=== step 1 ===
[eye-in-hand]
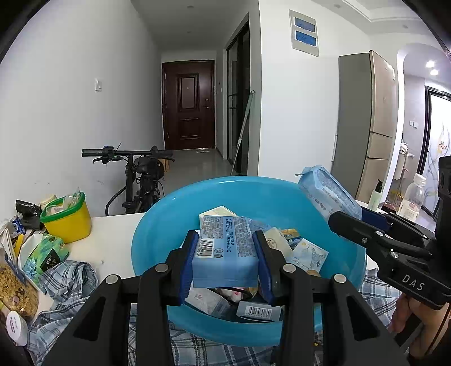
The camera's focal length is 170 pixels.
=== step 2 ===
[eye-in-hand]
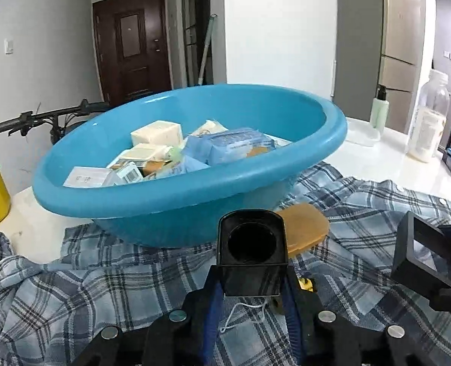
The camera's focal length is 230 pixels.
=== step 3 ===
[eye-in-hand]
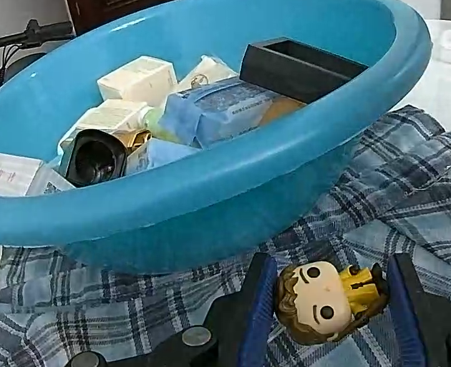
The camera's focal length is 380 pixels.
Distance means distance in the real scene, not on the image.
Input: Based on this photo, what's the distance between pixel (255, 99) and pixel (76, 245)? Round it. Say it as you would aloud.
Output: twelve centimetres
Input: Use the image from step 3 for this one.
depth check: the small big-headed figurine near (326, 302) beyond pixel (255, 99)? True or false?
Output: false
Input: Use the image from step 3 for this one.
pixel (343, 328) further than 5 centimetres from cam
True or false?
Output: true
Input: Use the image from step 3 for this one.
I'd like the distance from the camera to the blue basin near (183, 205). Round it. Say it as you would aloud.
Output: twelve centimetres
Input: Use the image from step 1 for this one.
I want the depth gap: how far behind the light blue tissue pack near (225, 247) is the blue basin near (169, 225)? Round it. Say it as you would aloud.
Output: eighteen centimetres
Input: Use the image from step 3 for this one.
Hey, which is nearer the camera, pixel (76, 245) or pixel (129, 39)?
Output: pixel (76, 245)
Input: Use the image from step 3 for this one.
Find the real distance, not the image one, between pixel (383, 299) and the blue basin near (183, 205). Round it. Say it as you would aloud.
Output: seven centimetres
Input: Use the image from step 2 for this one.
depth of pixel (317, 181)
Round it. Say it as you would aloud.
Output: twenty-eight centimetres
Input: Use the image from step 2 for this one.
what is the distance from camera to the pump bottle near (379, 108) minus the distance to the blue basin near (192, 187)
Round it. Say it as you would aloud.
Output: thirty centimetres
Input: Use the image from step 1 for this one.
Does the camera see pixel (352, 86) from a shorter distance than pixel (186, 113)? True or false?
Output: true
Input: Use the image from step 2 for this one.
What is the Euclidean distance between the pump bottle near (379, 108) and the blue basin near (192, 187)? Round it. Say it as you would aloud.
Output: forty-nine centimetres
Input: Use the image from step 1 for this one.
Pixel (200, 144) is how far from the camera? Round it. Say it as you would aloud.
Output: three hundred ninety-eight centimetres
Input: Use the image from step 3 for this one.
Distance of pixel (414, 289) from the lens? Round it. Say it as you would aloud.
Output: nine centimetres
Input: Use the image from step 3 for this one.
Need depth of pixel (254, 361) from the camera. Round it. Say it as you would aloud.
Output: eight centimetres
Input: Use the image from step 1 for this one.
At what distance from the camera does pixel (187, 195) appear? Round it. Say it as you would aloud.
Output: thirty-three centimetres
